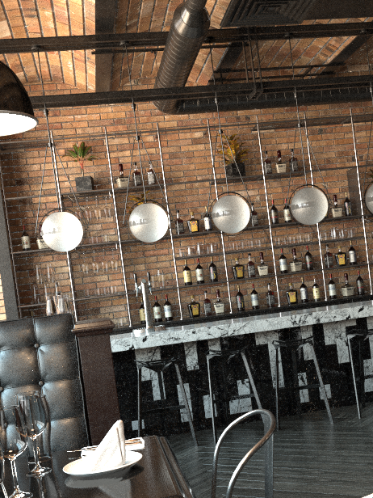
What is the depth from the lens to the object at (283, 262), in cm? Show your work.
Edges: (282, 248), (285, 273)
Actual size across the line of sight ≈ 29.6 cm
Apparent size = sqrt((285 - 282)^2 + (273 - 248)^2) = 25 px
Focal length ≈ 720 px
Depth = focal length * actual size / apparent size = 720 * 29.6 / 25 = 852.5 cm
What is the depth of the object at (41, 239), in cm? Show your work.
Edges: (40, 226), (48, 248)
Actual size across the line of sight ≈ 25.6 cm
Apparent size = sqrt((48 - 40)^2 + (248 - 226)^2) = 23 px
Depth = focal length * actual size / apparent size = 720 * 25.6 / 23 = 801.4 cm
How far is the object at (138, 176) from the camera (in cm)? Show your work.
Edges: (135, 164), (138, 186)
Actual size across the line of sight ≈ 25.1 cm
Apparent size = sqrt((138 - 135)^2 + (186 - 164)^2) = 22 px
Depth = focal length * actual size / apparent size = 720 * 25.1 / 22 = 821.5 cm
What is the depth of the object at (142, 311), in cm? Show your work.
Edges: (141, 302), (143, 324)
Actual size across the line of sight ≈ 25.1 cm
Apparent size = sqrt((143 - 141)^2 + (324 - 302)^2) = 22 px
Depth = focal length * actual size / apparent size = 720 * 25.1 / 22 = 821.5 cm
